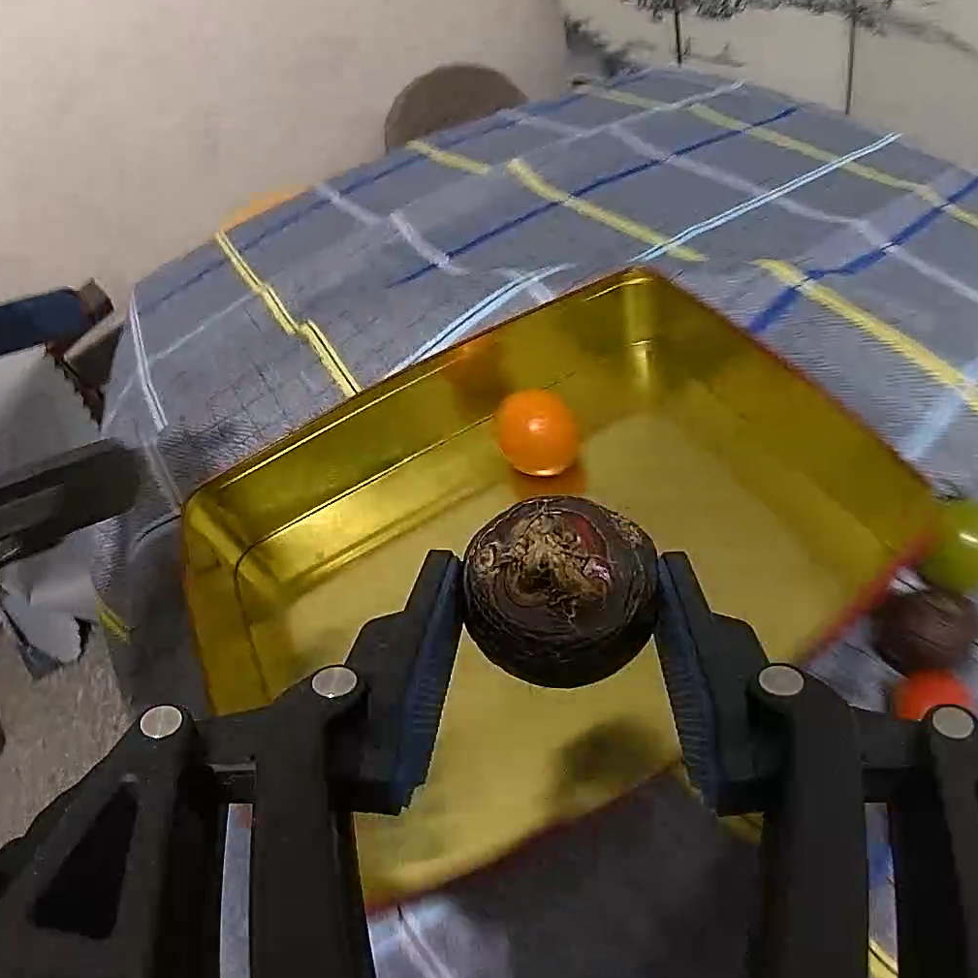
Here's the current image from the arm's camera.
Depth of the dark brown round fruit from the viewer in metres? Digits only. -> 0.101
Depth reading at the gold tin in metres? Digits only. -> 0.247
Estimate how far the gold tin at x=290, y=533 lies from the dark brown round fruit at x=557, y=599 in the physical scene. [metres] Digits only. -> 0.191
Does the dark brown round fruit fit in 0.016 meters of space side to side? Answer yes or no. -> no
